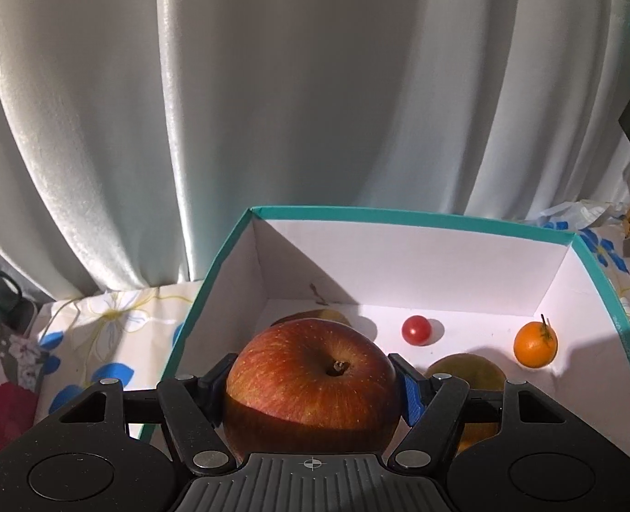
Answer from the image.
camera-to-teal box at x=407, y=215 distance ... 25.7 centimeters
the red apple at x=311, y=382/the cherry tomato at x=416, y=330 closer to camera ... The red apple
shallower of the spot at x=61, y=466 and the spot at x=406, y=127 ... The spot at x=61, y=466
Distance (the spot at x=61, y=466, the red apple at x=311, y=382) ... 7.2 centimeters
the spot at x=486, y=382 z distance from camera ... 19.5 centimeters
